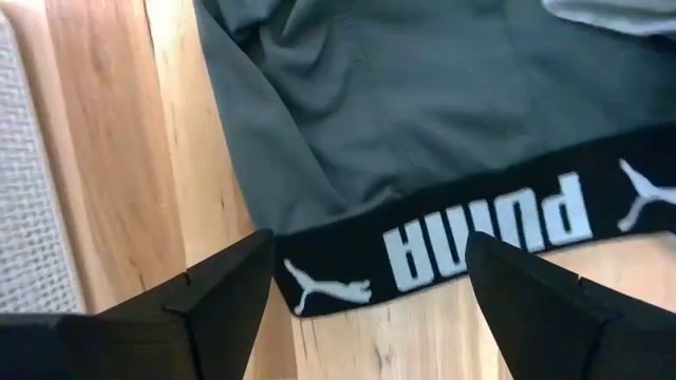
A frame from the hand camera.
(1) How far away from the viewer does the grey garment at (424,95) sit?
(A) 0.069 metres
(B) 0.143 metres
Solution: (B)
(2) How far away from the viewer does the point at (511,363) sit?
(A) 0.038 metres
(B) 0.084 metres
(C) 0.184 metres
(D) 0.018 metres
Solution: (B)
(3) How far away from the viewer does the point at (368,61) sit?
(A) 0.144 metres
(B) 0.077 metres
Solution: (A)
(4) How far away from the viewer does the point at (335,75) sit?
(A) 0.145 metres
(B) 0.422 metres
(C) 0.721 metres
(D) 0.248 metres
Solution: (A)
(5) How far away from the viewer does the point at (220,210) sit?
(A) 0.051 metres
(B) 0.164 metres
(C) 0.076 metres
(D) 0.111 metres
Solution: (B)
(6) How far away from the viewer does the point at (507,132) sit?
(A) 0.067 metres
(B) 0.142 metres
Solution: (B)
